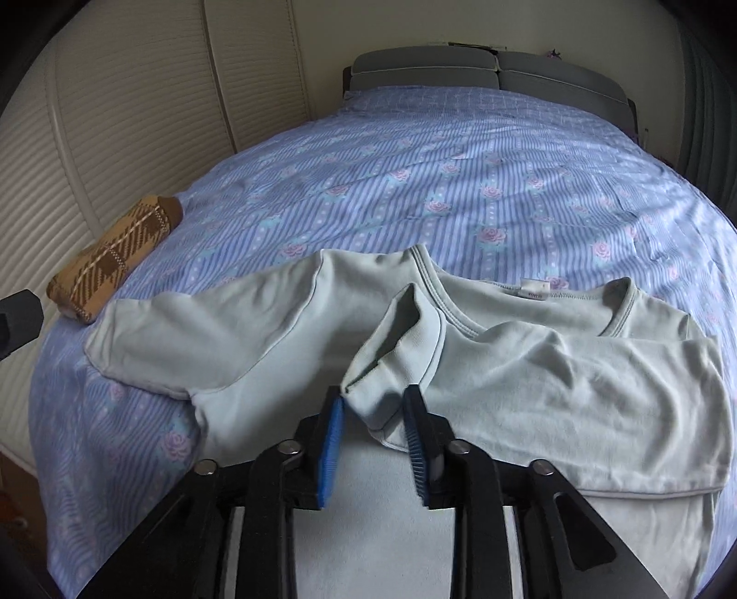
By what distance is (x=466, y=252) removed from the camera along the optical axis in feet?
0.672

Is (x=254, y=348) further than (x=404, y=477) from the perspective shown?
Yes

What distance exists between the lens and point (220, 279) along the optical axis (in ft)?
0.756

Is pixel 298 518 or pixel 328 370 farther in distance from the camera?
pixel 328 370

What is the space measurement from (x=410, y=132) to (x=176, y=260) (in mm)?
481

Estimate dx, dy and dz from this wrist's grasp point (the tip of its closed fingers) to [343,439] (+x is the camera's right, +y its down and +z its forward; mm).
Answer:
(-15, 23, 0)

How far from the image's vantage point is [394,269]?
185 mm

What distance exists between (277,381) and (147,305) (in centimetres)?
19.4

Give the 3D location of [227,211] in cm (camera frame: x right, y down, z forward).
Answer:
(-19.9, -14.4, 33.3)

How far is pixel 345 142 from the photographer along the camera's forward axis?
0.477m

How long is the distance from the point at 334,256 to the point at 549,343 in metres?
0.151

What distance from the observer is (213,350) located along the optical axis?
173 millimetres

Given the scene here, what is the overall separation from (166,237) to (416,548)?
1.580 ft

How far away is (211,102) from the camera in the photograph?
979mm

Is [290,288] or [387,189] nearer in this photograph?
[290,288]

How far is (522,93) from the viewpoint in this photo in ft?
3.246

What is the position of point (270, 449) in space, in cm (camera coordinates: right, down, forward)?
(-2.9, 3.8, 7.2)

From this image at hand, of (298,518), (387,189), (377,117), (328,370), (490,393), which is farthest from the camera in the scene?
(377,117)

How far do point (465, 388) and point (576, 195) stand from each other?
0.283 meters

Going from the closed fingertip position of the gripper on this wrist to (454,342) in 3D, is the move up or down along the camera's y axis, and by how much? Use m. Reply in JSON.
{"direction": "up", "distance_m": 0.023}

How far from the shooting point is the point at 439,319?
0.480 ft

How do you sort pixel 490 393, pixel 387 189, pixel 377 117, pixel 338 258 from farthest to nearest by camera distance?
pixel 377 117, pixel 387 189, pixel 338 258, pixel 490 393

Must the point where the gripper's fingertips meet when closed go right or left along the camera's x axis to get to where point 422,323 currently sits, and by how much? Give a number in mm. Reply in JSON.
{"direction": "right", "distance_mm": 22}

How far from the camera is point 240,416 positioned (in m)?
0.135

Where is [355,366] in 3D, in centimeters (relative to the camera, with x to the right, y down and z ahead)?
(-0.8, 2.2, 12.7)

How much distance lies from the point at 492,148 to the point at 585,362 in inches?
15.56

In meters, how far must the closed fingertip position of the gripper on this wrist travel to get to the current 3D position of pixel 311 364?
0.046
